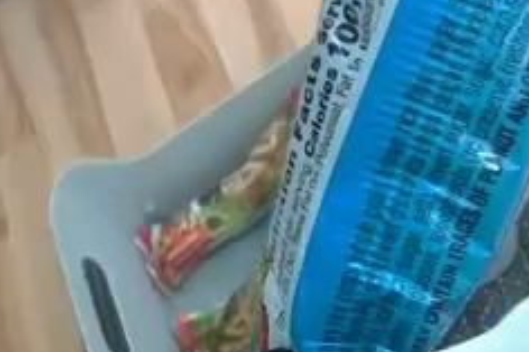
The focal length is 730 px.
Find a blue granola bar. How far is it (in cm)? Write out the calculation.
Position in the image: (465, 113)
Edge pixels: (294, 127), (514, 229)
Size in the image = sqrt((514 - 294)^2 + (229 - 127)^2) = 242 px
Real size: about 2.8 cm
Depth = focal length * real size / size in the image = 730 * 2.8 / 242 = 8.4 cm
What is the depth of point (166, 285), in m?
0.40
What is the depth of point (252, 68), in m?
0.43
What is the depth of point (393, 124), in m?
0.08
